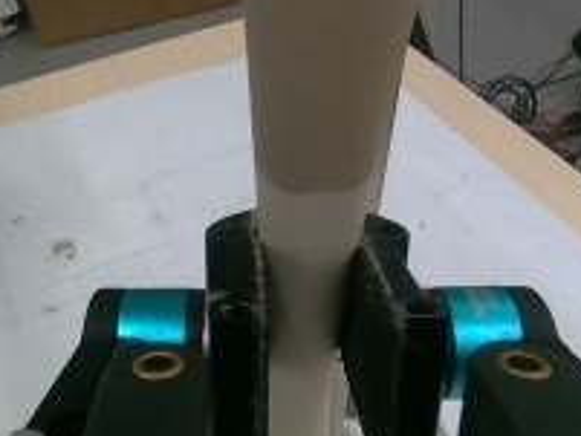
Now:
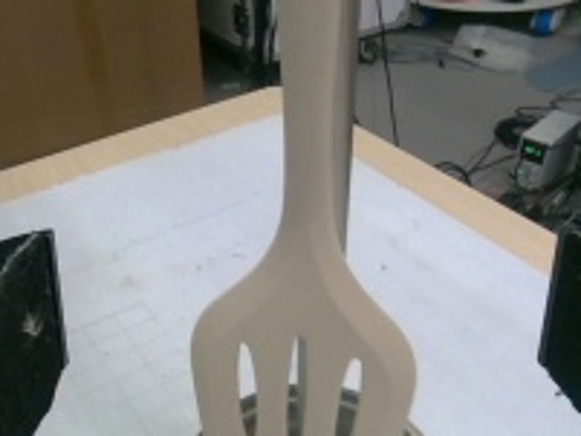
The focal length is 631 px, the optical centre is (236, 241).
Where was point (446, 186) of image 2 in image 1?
[504, 131]
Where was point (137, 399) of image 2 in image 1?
hidden
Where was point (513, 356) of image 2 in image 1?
hidden
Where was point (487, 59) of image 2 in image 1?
out of view
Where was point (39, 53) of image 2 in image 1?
out of view
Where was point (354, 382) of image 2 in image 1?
hidden
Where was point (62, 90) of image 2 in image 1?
out of view
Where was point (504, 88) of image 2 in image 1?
out of view
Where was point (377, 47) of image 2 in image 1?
out of view
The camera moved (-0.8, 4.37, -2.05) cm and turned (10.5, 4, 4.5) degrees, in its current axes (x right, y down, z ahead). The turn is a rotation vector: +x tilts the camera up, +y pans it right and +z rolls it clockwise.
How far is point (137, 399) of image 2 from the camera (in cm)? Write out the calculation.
Match in image 1: hidden, so can't triangulate
Depth by eye ≈ 39.8 cm
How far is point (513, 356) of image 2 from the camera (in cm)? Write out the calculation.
Match in image 1: hidden, so can't triangulate
Depth by eye ≈ 40.9 cm
